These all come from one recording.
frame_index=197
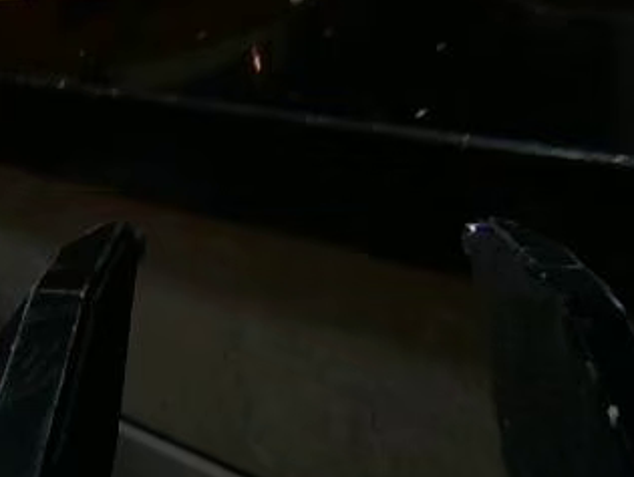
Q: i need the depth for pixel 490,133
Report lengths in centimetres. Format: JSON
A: {"estimate_cm": 19.6}
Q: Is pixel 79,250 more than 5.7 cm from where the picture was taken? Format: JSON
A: {"estimate": true}
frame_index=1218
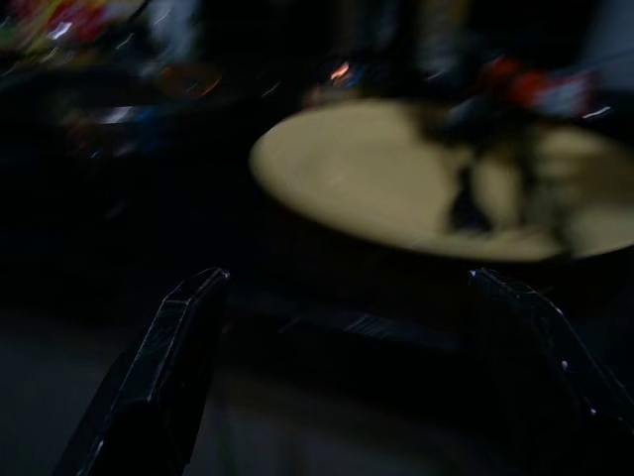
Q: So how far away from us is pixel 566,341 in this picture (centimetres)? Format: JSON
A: {"estimate_cm": 7.2}
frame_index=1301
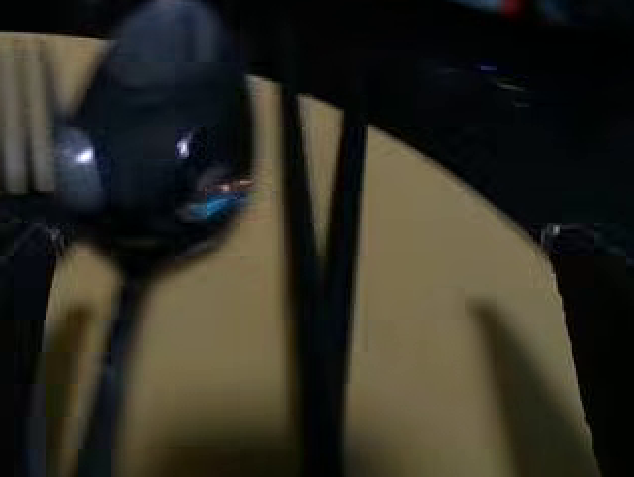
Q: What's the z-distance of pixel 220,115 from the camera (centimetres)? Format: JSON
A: {"estimate_cm": 16.1}
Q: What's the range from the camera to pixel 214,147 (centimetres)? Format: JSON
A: {"estimate_cm": 15.7}
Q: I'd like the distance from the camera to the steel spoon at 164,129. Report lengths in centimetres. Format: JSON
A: {"estimate_cm": 15.6}
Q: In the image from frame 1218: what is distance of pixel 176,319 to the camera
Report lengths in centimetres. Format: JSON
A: {"estimate_cm": 7.7}
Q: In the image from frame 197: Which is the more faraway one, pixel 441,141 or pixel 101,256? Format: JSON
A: {"estimate": "pixel 441,141"}
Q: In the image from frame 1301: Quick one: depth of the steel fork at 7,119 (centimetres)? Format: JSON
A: {"estimate_cm": 16.1}
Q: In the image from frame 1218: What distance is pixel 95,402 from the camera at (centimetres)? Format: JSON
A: {"estimate_cm": 6.5}
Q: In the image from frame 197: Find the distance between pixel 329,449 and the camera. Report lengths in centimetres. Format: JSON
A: {"estimate_cm": 36.8}
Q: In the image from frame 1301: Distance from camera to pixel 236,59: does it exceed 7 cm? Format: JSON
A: {"estimate": true}
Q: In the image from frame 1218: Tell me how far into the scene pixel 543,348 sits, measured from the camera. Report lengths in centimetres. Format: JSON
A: {"estimate_cm": 7.2}
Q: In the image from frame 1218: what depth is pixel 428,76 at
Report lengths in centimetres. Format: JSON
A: {"estimate_cm": 44.5}
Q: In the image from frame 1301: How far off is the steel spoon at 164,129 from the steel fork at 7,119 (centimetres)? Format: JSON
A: {"estimate_cm": 3.4}
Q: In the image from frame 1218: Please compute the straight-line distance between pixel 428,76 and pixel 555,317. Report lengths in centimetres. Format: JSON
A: {"estimate_cm": 41.9}
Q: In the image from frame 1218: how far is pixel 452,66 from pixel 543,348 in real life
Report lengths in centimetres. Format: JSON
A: {"estimate_cm": 41.9}
